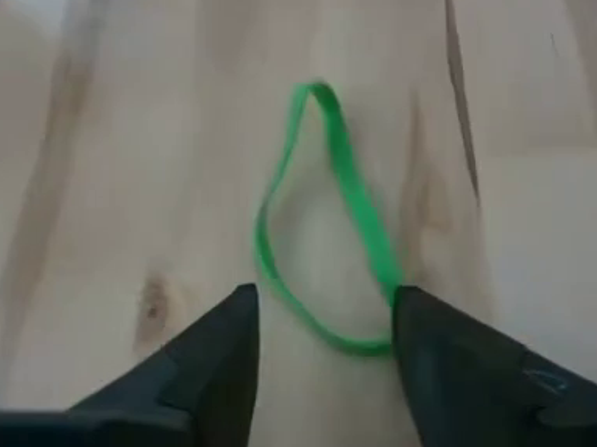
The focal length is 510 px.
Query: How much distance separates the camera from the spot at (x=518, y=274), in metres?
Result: 0.121 metres
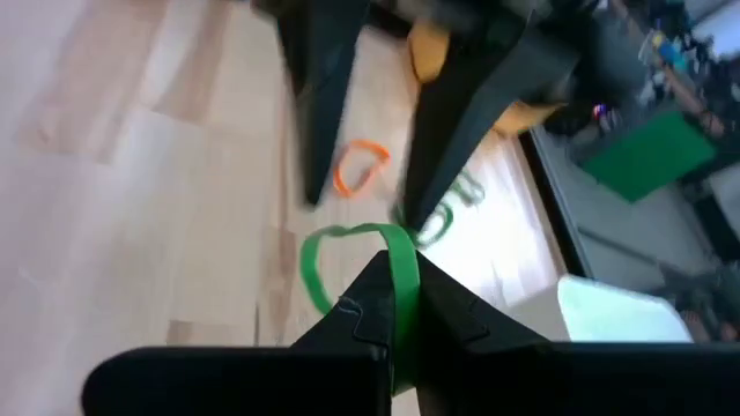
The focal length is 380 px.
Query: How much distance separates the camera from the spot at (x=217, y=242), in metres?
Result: 0.220 metres
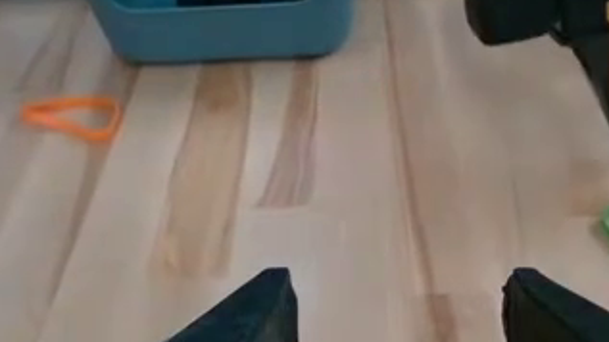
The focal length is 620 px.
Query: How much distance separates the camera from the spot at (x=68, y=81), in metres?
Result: 0.473 metres
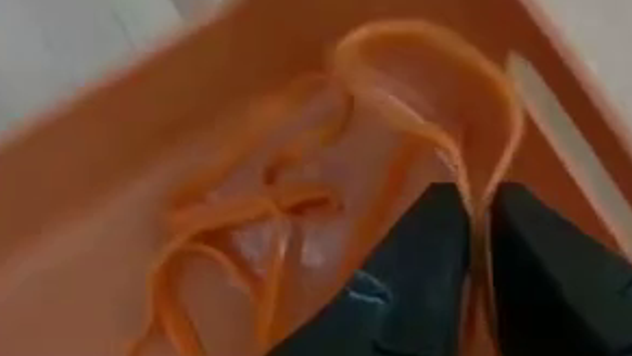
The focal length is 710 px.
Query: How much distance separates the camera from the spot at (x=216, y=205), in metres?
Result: 0.189 metres
